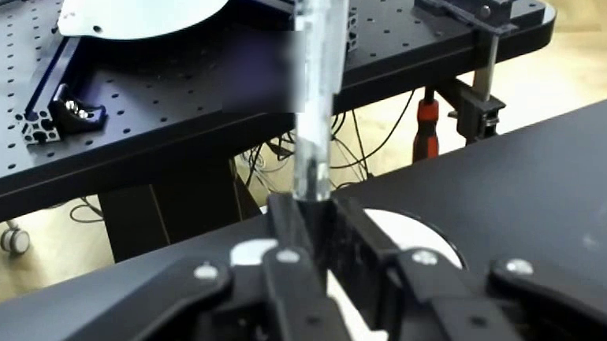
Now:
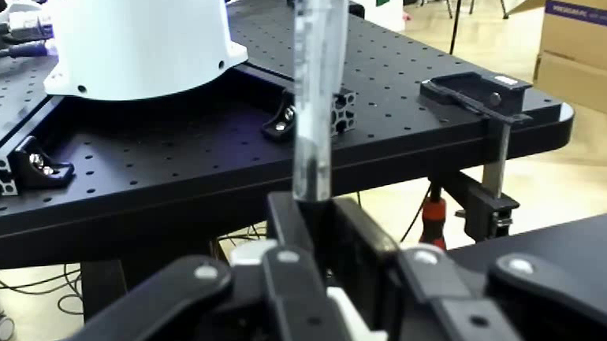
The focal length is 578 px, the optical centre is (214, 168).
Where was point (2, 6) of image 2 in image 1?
out of view
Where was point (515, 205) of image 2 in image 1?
[502, 106]
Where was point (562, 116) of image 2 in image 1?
[545, 19]
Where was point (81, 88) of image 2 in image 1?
[96, 28]
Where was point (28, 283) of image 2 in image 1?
hidden
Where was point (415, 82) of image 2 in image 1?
out of view
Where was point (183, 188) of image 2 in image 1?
[208, 120]
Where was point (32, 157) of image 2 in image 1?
[68, 104]
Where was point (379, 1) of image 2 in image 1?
out of view
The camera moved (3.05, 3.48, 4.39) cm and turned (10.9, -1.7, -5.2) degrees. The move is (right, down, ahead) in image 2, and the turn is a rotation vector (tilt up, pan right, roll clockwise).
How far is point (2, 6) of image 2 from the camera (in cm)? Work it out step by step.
Same point in image 1: out of view, so can't triangulate
Depth ≈ 76.1 cm
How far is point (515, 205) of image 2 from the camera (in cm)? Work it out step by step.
Same point in image 1: (502, 106)
Lens distortion: small
Corrected for the turn = (502, 106) rotated by (-10.9, 1.7, 5.2) degrees = (524, 244)
Disparity in y = 244 - 205 = 39 px
Pixels from centre = 244 - 168 = 76 px
Depth = (focal length × move down - pixels from centre × move ahead) / disparity = (578 × 3.48 - 76 × 4.39) / 39 = (2011.44 - 333.64) / 39 = 1677.8 / 39 = 43.0 cm
